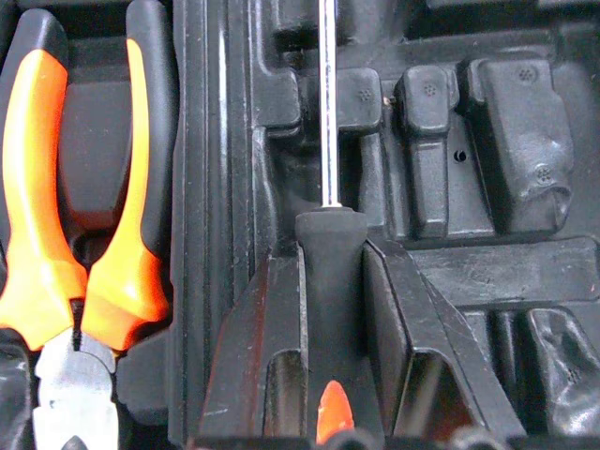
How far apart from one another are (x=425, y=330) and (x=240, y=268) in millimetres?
45

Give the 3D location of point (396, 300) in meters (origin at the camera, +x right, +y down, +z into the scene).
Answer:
(0.018, 0.014, 0.068)

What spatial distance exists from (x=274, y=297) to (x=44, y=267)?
65 millimetres

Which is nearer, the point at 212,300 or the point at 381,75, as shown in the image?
the point at 212,300

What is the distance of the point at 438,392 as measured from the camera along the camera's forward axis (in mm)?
60

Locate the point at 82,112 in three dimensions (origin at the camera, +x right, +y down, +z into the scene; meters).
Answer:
(-0.065, -0.034, 0.110)

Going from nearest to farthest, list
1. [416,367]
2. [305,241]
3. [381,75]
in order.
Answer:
[416,367]
[305,241]
[381,75]

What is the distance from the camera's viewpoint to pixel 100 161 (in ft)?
0.348

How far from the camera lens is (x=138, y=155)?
99mm

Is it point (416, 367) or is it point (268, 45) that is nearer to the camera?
point (416, 367)

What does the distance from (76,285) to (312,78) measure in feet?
0.286

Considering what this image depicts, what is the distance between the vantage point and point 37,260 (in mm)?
94

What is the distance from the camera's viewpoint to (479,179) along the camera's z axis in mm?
106

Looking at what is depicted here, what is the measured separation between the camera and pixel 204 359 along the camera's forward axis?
0.280ft

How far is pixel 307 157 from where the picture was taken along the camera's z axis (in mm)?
108

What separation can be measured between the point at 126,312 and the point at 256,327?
0.044 meters

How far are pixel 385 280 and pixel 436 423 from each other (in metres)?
0.026

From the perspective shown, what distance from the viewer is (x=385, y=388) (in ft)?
0.233

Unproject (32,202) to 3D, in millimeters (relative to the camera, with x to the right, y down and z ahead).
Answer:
(-71, -6, 98)

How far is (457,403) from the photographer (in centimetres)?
5.5

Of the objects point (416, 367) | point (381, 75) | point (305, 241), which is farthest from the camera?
point (381, 75)

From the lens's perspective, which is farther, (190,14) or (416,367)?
(190,14)
